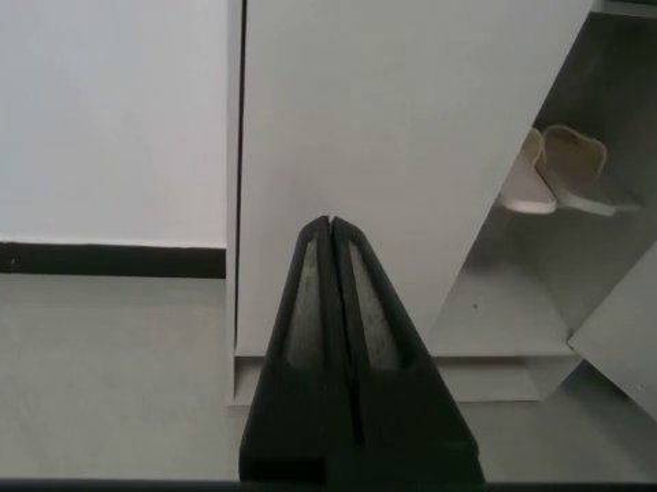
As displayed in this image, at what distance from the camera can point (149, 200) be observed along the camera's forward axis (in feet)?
2.451

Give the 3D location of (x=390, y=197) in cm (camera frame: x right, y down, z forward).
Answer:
(5.9, -4.7, 43.8)

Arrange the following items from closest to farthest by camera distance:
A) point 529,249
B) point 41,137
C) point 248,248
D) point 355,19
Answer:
point 355,19, point 248,248, point 41,137, point 529,249

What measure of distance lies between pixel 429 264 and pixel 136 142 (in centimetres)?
47.5

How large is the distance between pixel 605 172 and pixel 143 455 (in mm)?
767

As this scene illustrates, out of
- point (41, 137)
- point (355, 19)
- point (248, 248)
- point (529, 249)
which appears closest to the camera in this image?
point (355, 19)

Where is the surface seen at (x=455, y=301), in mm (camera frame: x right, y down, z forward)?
(202, 89, 741)

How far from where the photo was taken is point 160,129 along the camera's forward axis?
666 mm

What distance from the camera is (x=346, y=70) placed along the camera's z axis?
344 millimetres

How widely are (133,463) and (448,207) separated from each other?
1.793 feet

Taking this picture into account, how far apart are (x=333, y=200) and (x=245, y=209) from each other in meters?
0.083

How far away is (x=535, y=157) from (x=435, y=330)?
10.94 inches

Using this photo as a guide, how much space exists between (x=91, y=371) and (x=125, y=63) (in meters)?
0.475

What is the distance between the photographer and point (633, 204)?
60.8cm

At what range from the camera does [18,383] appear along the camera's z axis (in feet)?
2.163

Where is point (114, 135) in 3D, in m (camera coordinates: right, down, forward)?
(-0.327, -0.169, 0.662)

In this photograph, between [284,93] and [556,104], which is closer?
[284,93]

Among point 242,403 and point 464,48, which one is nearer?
point 464,48

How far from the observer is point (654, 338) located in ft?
1.971

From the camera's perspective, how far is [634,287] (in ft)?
1.979

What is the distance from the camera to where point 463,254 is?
512mm

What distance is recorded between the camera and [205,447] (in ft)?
2.112

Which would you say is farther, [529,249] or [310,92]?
[529,249]
